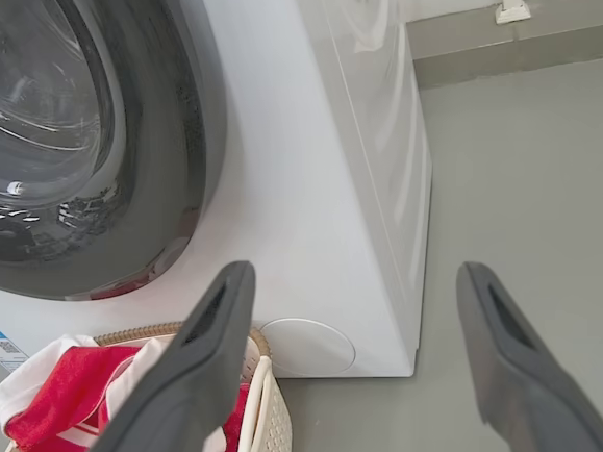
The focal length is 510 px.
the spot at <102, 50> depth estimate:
346 mm
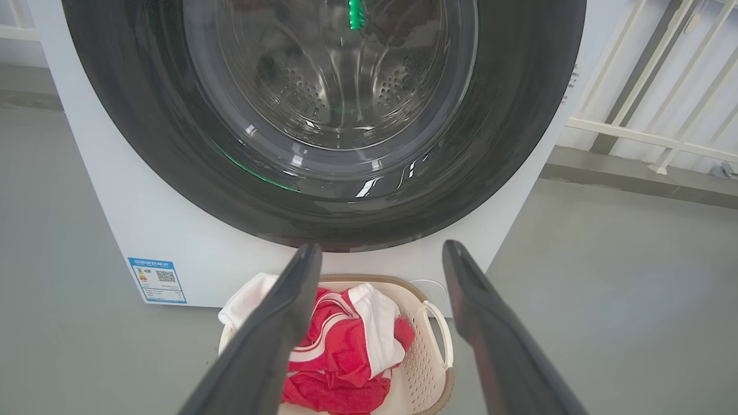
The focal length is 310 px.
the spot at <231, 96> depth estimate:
357 mm
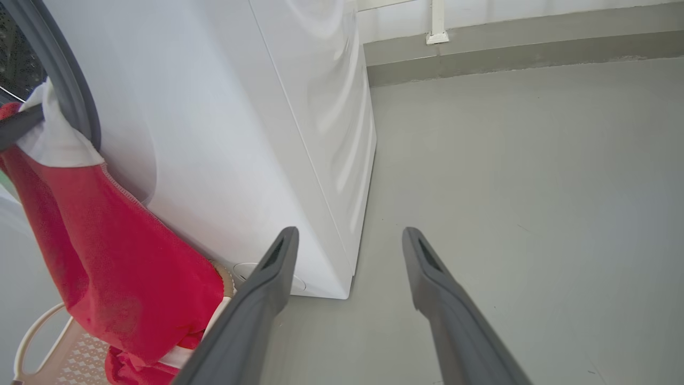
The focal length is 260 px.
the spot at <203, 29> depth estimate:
140 mm
